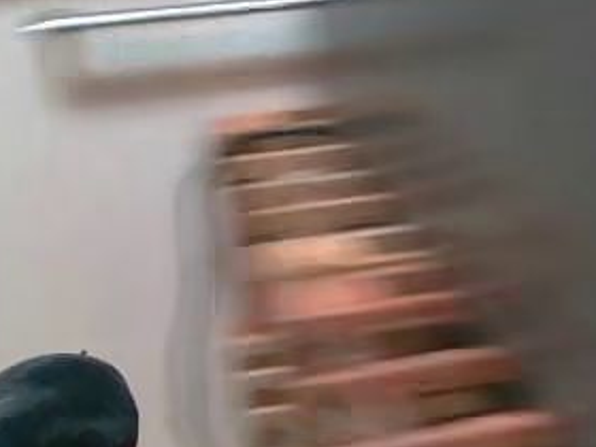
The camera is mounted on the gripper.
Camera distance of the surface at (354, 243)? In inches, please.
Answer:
18
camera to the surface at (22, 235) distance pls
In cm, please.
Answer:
66
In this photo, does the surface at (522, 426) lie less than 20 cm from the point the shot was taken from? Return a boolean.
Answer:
false
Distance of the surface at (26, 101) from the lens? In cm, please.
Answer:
62
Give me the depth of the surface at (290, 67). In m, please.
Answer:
0.64
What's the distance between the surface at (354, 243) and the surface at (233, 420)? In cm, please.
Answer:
37
